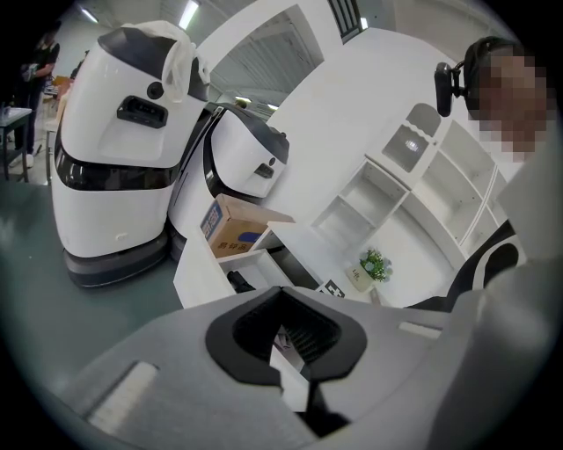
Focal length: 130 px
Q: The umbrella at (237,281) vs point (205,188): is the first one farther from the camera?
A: nope
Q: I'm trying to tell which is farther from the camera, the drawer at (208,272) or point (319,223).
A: point (319,223)
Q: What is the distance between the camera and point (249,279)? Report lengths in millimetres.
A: 451 mm
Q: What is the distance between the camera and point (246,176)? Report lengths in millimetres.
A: 709 mm
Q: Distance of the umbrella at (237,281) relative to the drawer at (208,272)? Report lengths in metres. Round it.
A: 0.19 m
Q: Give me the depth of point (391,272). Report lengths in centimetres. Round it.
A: 43 cm
